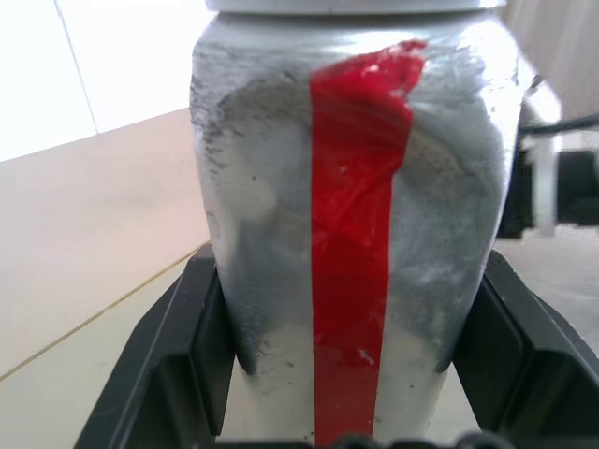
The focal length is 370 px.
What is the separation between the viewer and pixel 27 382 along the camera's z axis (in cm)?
18.2

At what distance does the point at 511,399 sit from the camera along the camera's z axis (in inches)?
2.45

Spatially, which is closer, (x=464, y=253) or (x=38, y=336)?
(x=464, y=253)

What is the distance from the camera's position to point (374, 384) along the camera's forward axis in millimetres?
70

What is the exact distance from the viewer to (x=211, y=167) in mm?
59

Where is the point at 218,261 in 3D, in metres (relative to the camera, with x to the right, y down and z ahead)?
(-0.014, 0.006, 0.065)

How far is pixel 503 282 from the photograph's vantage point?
0.067 meters

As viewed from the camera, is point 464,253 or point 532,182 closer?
point 464,253

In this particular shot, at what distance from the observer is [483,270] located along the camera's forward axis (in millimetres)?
65

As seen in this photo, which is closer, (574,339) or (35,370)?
(574,339)

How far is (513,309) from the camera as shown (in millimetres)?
62

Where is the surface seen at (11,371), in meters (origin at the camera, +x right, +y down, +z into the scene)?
(-0.148, 0.075, 0.186)

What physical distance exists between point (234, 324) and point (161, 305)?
0.014 m

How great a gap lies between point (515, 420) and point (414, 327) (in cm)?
2.5

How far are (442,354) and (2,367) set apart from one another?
8.70 inches

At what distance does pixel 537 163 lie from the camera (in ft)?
0.617

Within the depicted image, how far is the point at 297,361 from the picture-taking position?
0.068 metres

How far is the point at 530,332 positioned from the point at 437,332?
1.5 centimetres

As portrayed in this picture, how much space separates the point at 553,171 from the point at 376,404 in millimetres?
174

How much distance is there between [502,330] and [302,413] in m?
0.043

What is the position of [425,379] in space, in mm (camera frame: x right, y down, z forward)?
(25, 31, 74)
